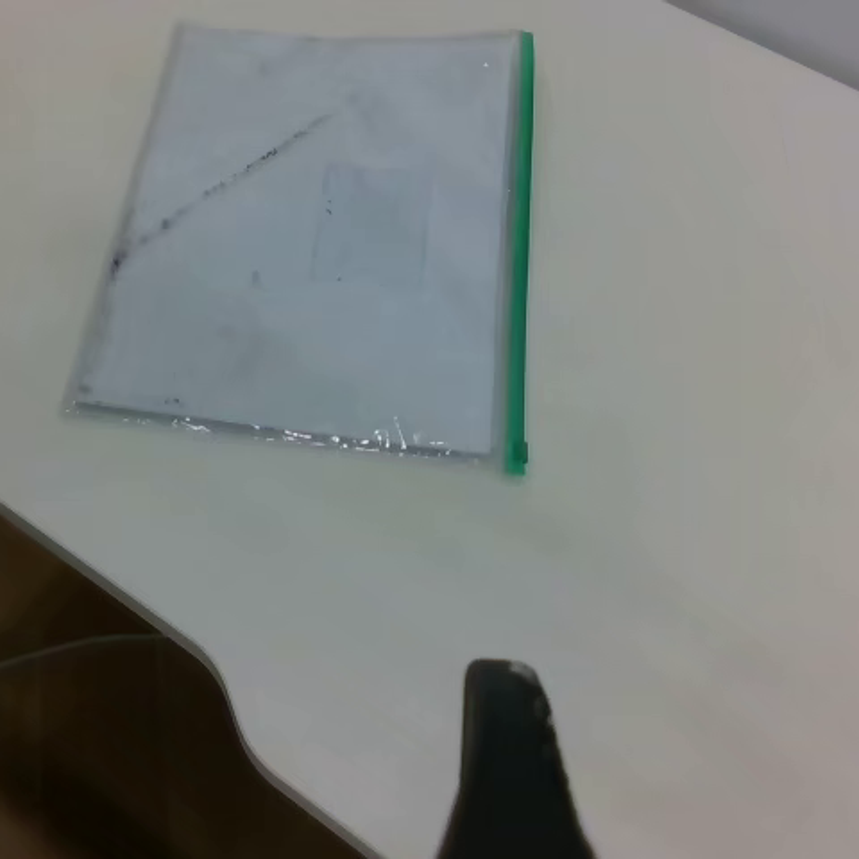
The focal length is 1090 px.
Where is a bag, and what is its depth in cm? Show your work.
Pixel: (306, 235)
Edges: (128, 198), (526, 254)
Apparent span = sqrt((526 - 128)^2 + (254 - 198)^2) = 402 px
Physical span: about 23.4 cm
Depth = focal length * physical span / apparent span = 1090 * 23.4 / 402 = 63.4 cm
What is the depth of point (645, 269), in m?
0.63
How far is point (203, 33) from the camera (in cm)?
72.0
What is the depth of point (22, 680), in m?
1.32
